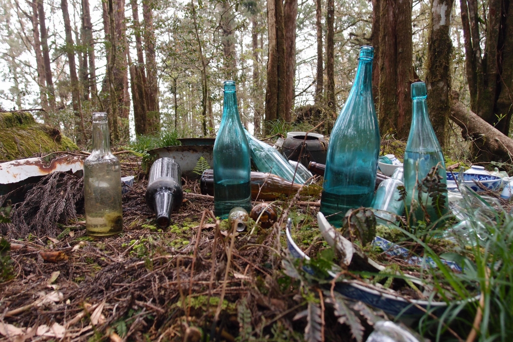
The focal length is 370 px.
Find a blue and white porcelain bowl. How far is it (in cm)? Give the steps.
Pixel: (472, 177)
Opposite edges: (447, 177), (500, 183)
Size in the image = √((500 − 447)² + (183 − 177)²) = 53 px
Real size ≈ 16.0 cm
Distance from the camera = focal length × real size / size in the image = 370 × 16.0 / 53 = 111.7 cm
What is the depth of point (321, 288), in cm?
57.2
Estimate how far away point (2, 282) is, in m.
0.743
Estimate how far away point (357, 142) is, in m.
0.945
